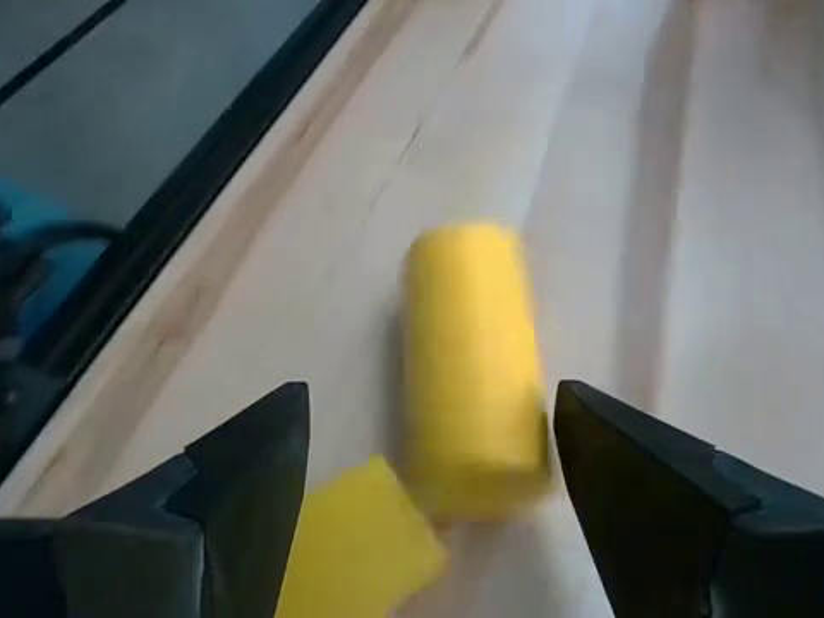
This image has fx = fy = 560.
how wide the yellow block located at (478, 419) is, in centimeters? It's about 2.8 cm across.
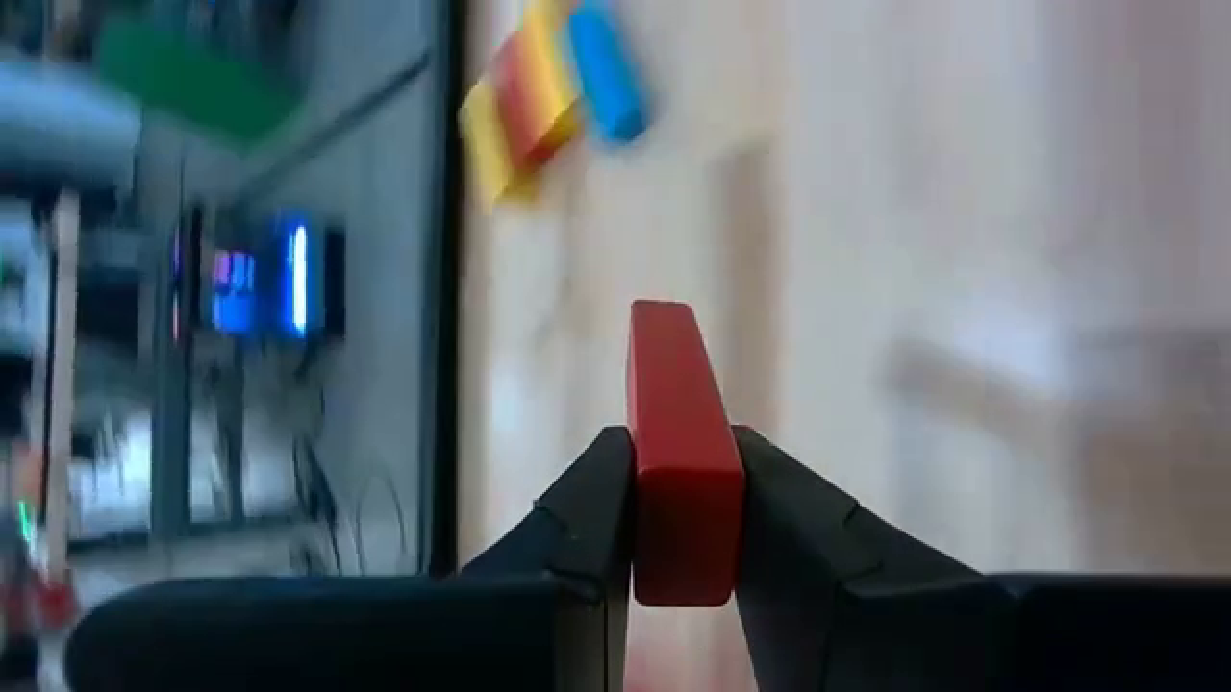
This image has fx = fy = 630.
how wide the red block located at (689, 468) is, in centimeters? It's about 1.4 cm across.
